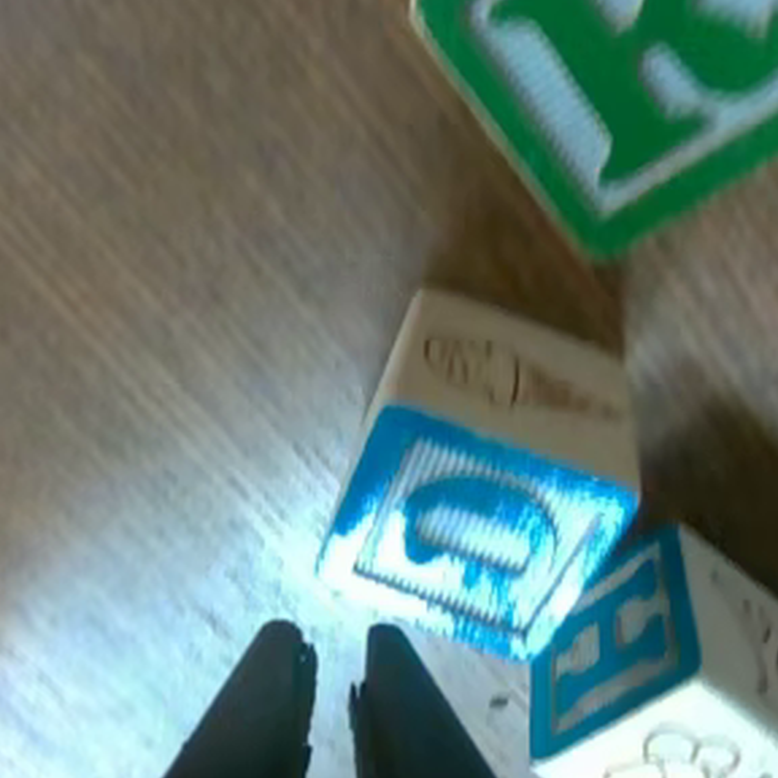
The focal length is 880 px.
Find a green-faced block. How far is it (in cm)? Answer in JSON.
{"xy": [655, 14], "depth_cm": 7.1}
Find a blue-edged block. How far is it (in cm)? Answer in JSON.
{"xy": [476, 530], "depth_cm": 10.1}
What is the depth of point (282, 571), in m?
0.15
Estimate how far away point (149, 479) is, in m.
0.15
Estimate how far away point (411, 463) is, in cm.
10.1
